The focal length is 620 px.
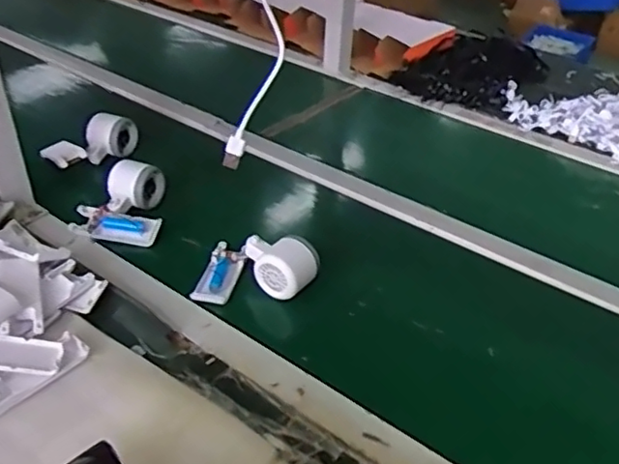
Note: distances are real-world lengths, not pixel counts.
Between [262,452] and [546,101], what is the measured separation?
878 millimetres

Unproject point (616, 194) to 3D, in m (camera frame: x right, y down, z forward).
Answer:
(0.466, -0.057, 0.918)

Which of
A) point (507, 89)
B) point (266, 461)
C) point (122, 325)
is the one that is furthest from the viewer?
point (507, 89)

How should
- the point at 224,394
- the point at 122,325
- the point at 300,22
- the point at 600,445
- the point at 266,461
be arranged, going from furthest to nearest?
the point at 300,22 → the point at 600,445 → the point at 122,325 → the point at 224,394 → the point at 266,461

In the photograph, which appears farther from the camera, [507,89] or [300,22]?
[300,22]

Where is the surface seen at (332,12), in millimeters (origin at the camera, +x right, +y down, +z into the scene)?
(43, -417, 1170)

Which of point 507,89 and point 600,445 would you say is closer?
point 600,445

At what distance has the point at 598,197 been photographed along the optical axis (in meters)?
0.915

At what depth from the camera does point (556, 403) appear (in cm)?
75.8

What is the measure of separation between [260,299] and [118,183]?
0.793ft

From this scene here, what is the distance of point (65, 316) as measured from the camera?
25.44 inches

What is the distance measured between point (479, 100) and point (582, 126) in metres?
0.198

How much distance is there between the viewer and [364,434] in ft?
1.808

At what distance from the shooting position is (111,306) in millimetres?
662

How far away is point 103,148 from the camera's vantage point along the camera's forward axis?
2.946ft

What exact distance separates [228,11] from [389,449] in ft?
3.930

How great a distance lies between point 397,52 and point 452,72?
13.7 centimetres

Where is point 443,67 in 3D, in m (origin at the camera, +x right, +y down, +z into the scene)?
(0.267, -0.328, 1.219)

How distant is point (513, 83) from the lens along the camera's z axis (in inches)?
47.00

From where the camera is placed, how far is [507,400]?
2.504 feet

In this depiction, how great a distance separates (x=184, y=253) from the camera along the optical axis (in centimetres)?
78.7

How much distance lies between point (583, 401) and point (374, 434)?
347mm

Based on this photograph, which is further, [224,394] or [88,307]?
[88,307]
